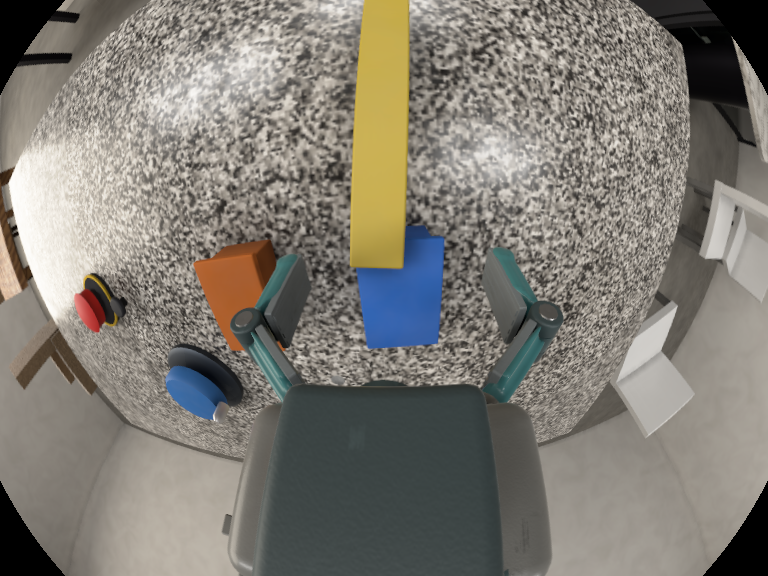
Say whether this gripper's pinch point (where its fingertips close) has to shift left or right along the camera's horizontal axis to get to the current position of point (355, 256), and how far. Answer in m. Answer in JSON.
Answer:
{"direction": "left", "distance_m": 0.026}

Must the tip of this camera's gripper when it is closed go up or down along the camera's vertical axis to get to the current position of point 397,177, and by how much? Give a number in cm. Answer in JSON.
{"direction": "up", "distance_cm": 6.4}

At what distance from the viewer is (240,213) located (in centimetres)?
23.6

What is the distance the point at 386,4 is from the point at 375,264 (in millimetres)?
224

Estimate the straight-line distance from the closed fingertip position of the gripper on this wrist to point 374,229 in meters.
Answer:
0.049

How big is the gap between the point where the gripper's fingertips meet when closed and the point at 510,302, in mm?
62

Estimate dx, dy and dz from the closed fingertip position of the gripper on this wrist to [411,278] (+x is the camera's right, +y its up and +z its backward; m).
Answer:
(0.017, -0.003, -0.079)

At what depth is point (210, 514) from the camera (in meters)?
1.748

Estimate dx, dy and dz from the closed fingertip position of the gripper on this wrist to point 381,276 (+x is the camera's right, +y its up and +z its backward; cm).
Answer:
(-0.8, -0.2, -7.7)

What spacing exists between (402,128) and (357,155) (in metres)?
0.037

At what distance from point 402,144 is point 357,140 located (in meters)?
0.031

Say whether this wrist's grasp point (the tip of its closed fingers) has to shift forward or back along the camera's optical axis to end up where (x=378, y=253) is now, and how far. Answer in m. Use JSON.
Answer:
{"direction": "forward", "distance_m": 0.042}

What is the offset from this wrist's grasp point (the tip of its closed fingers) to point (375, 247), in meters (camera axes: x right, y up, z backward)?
(-0.012, 0.017, -0.041)

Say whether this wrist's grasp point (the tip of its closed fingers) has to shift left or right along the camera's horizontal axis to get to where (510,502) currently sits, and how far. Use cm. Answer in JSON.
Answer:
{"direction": "right", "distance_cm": 1.9}

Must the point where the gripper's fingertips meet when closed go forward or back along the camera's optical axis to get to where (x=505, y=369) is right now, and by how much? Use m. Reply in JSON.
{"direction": "back", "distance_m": 0.063}

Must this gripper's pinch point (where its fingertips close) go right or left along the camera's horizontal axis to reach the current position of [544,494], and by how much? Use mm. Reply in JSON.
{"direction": "right", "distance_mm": 28}

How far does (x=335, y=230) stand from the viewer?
0.251m

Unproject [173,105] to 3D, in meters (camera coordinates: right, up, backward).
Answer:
(-0.228, 0.198, -0.163)

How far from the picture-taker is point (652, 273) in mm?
284

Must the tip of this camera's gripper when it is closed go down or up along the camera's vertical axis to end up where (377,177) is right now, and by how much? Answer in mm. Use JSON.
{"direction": "up", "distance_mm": 63}
